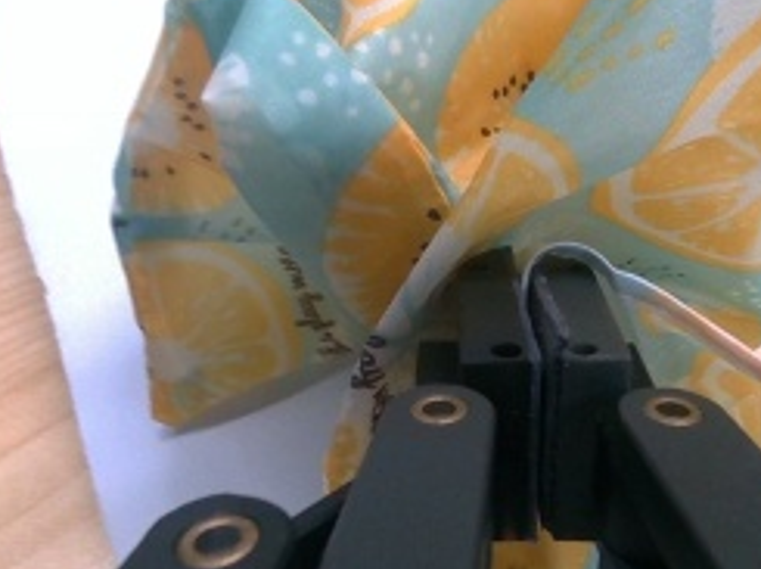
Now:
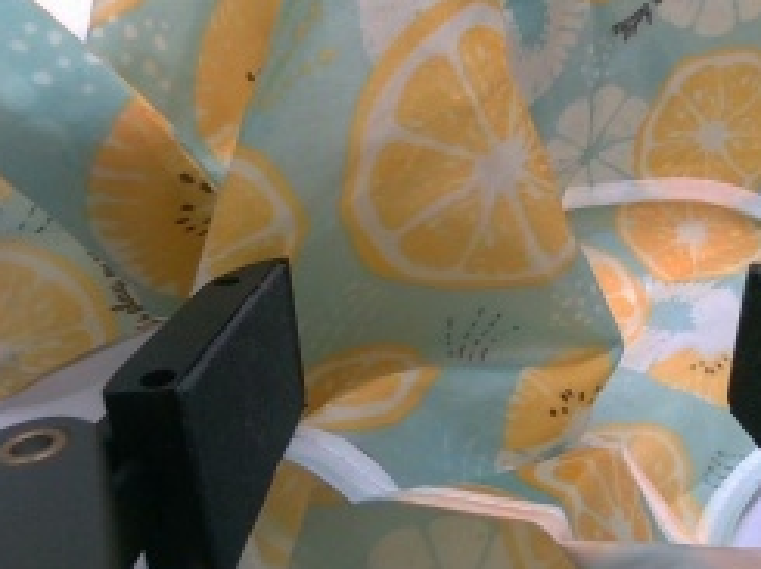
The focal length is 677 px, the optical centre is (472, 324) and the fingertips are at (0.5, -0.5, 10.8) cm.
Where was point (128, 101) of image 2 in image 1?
[392, 127]
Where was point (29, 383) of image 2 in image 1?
[207, 405]
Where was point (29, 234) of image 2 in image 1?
[230, 242]
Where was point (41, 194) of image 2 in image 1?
[283, 223]
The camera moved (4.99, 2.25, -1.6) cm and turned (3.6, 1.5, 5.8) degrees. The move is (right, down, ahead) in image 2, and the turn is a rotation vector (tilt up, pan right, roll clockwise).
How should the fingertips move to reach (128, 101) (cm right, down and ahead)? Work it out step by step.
In image 1: (392, 127)
Lens distortion: small
Corrected for the turn = (392, 127) rotated by (-3.6, -1.5, -5.8) degrees = (358, 181)
Parallax in x = 358 − 128 = 230 px
Pixels from centre = 358 − 472 = -114 px
Depth = (focal length × move right − pixels from centre × move ahead) / parallax = (677 × 4.99 − (-114) × (-1.6)) / 230 = (3378.23 − 182.4) / 230 = 3195.83 / 230 = 13.9 cm
Right of the camera = (x − centre x) × depth / focal length = (128 − 472) × 13.9 / 677 = -7.1 cm
Down from the camera = (y − centre y) × depth / focal length = (101 − 324) × 13.9 / 677 = -4.6 cm
Offset = (right, down, depth) − fingertips = (-7.1, -4.6, 13.9) − (0.5, -0.5, 10.8) = (-7.6, -4.1, 3.1) cm
Between the fingers? no
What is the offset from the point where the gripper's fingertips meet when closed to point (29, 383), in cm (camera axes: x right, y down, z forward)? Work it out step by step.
In image 1: (207, 405)
Lens distortion: small
Corrected for the turn = (207, 405) rotated by (-3.6, -1.5, -5.8) degrees = (195, 478)
Parallax in x = 195 − 29 = 166 px
Pixels from centre = 195 − 472 = -277 px
Depth = (focal length × move right − pixels from centre × move ahead) / parallax = (677 × 4.99 − (-277) × (-1.6)) / 166 = (3378.23 − 443.2) / 166 = 2935.03 / 166 = 17.7 cm
Right of the camera = (x − centre x) × depth / focal length = (29 − 472) × 17.7 / 677 = -11.6 cm
Down from the camera = (y − centre y) × depth / focal length = (383 − 324) × 17.7 / 677 = 1.5 cm
Offset = (right, down, depth) − fingertips = (-11.6, 1.5, 17.7) − (0.5, -0.5, 10.8) = (-12.1, 2.0, 6.9) cm
Between the fingers? no
